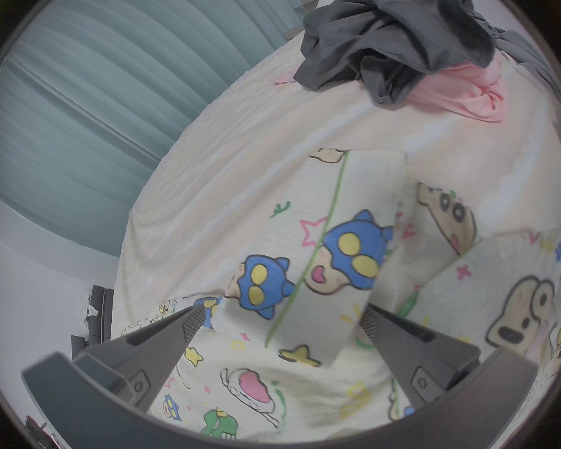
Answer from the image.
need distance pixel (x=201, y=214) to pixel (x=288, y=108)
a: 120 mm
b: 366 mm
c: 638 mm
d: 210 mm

d

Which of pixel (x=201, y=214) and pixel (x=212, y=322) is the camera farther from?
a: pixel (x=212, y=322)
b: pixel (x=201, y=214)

b

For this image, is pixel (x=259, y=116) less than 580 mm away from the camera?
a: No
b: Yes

b

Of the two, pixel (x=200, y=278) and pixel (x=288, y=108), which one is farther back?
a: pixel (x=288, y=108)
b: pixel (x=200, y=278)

a

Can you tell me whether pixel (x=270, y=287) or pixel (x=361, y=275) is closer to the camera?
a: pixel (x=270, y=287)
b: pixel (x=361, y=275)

b

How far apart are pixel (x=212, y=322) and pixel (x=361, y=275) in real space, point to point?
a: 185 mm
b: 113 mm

b

